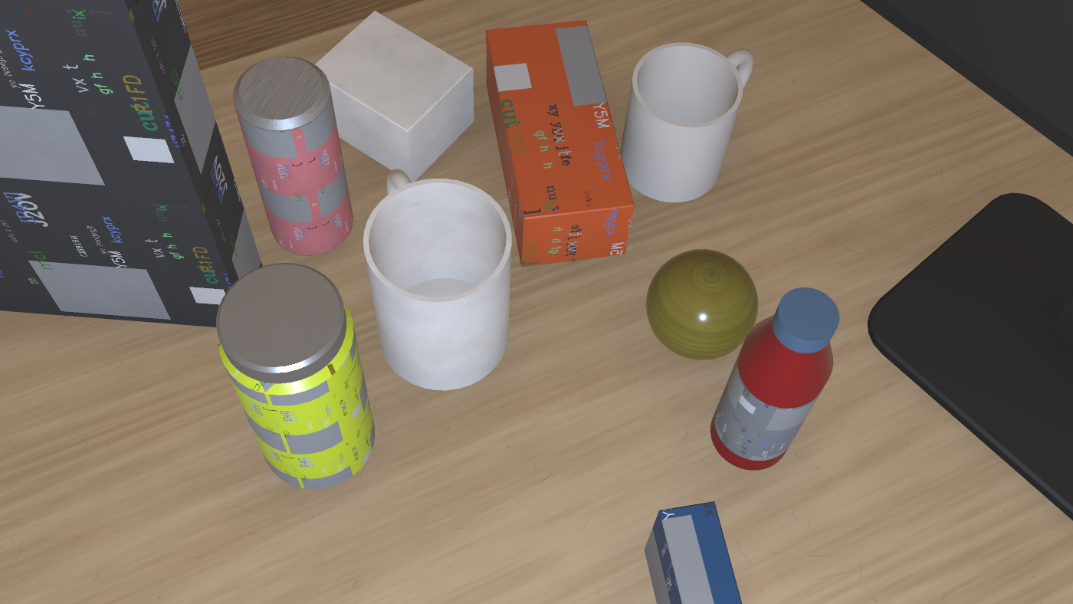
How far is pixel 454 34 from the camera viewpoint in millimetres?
827

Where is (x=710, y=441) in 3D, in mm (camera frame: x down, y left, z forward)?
(82, -103, 672)

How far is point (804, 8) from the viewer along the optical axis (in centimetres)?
85.4

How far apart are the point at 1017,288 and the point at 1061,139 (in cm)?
14.2

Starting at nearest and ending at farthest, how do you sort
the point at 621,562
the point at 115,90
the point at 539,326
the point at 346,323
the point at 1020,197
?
the point at 115,90
the point at 346,323
the point at 621,562
the point at 539,326
the point at 1020,197

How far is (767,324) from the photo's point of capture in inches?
22.60

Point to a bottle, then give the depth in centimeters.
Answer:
(776, 380), 57.3 centimeters

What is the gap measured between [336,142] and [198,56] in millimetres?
1220

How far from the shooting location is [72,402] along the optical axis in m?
0.67

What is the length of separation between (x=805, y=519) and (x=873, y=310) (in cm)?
14.6

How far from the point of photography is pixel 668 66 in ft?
2.42

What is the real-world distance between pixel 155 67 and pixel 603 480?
0.33 meters

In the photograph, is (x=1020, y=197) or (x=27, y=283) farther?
(x=1020, y=197)

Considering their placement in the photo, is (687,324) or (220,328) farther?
(687,324)

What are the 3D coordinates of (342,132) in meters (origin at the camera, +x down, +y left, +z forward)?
(-0.115, 0.131, 0.765)

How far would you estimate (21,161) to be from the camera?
56.0cm

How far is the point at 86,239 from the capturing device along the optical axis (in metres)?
0.62

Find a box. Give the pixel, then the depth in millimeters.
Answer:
(557,144), 709 millimeters

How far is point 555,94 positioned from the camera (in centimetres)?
73.0
